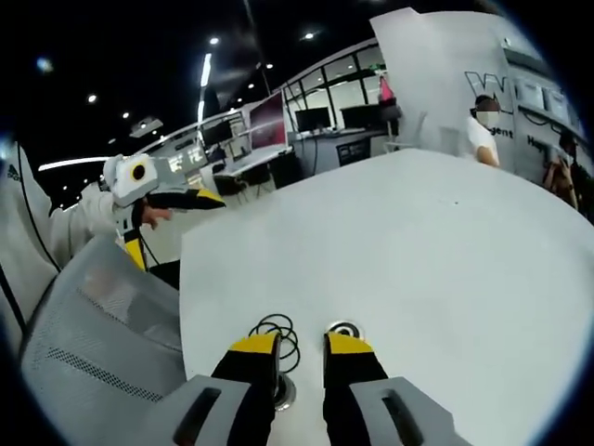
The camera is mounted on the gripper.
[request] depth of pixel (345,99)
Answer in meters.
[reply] 2.974 m
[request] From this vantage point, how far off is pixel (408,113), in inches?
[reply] 63.9 in
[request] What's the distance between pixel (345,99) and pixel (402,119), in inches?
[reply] 67.9 in
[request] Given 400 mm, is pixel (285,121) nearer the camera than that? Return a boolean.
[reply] false
